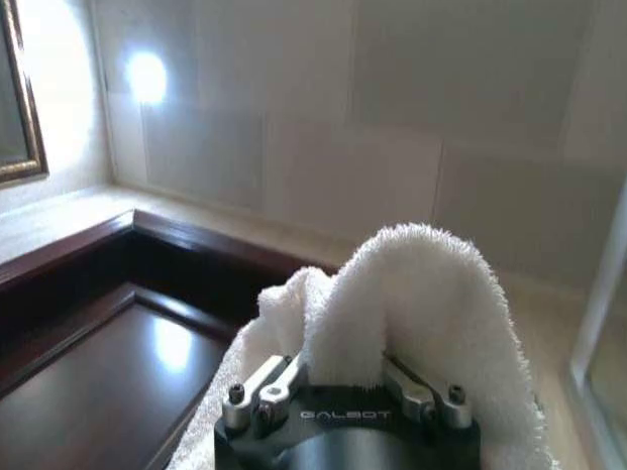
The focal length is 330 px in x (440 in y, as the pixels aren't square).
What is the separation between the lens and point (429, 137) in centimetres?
104.8

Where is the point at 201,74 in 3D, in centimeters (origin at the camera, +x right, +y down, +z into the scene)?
(-45.0, -48.5, 132.2)

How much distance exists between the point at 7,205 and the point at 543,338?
1.86 meters

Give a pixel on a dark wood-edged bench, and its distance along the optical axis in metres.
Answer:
(83, 378), 0.799 metres

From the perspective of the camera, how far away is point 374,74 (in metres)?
1.07

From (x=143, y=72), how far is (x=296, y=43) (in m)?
0.74

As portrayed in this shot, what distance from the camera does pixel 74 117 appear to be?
1.47 m

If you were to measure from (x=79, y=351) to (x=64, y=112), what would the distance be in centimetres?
95.0

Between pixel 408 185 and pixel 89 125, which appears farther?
pixel 89 125

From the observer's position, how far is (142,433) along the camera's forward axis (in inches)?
27.12

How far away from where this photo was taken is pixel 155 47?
138.1cm

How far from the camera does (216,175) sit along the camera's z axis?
4.642 ft

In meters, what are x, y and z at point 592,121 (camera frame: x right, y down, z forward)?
(0.762, -0.233, 0.882)

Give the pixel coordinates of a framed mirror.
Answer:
[12,95]

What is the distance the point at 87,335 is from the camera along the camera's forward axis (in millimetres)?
925

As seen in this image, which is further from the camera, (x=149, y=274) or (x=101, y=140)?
(x=101, y=140)

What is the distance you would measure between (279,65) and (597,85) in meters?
0.95

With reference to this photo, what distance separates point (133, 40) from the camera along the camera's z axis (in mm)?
1416

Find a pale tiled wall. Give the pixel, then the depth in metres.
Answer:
[396,136], 1.087 metres

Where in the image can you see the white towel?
(416, 308)

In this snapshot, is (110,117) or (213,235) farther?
(110,117)
